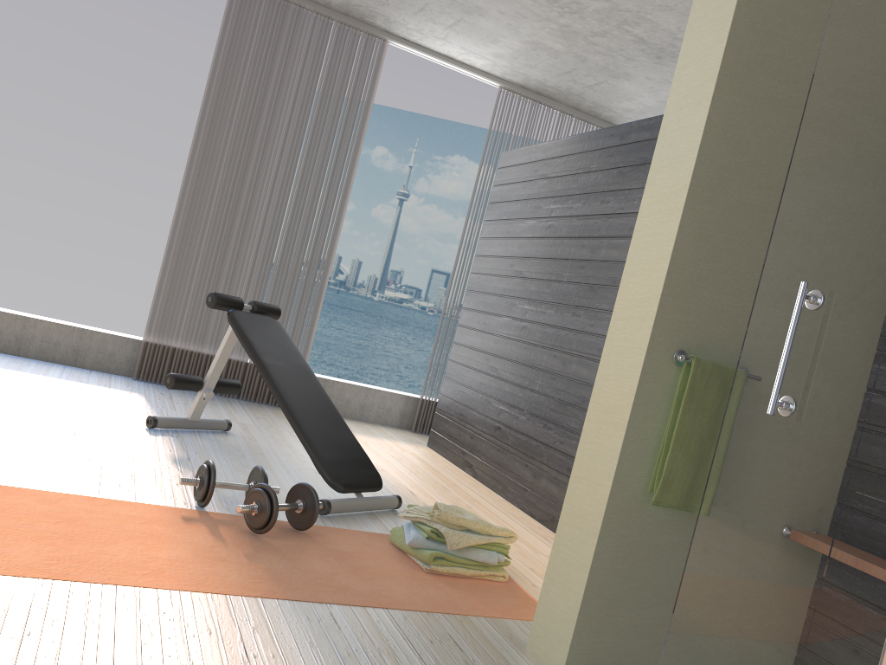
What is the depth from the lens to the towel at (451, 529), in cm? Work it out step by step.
Edges: (400, 515), (516, 538)
Physical size across the view ≈ 45.8 cm
Apparent size = sqrt((516 - 400)^2 + (538 - 515)^2) = 118 px
Focal length ≈ 770 px
Distance = focal length * physical size / apparent size = 770 * 45.8 / 118 = 298.9 cm
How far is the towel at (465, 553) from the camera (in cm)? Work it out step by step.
Edges: (402, 527), (501, 562)
Physical size across the view ≈ 40.7 cm
Apparent size = sqrt((501 - 402)^2 + (562 - 527)^2) = 105 px
Distance = focal length * physical size / apparent size = 770 * 40.7 / 105 = 298.5 cm
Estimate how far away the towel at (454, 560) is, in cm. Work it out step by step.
Edges: (389, 537), (504, 570)
Physical size across the view ≈ 45.6 cm
Apparent size = sqrt((504 - 389)^2 + (570 - 537)^2) = 120 px
Distance = focal length * physical size / apparent size = 770 * 45.6 / 120 = 292.6 cm
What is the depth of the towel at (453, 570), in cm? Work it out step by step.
Edges: (415, 562), (508, 577)
Physical size across the view ≈ 36.2 cm
Apparent size = sqrt((508 - 415)^2 + (577 - 562)^2) = 94 px
Distance = focal length * physical size / apparent size = 770 * 36.2 / 94 = 296.5 cm
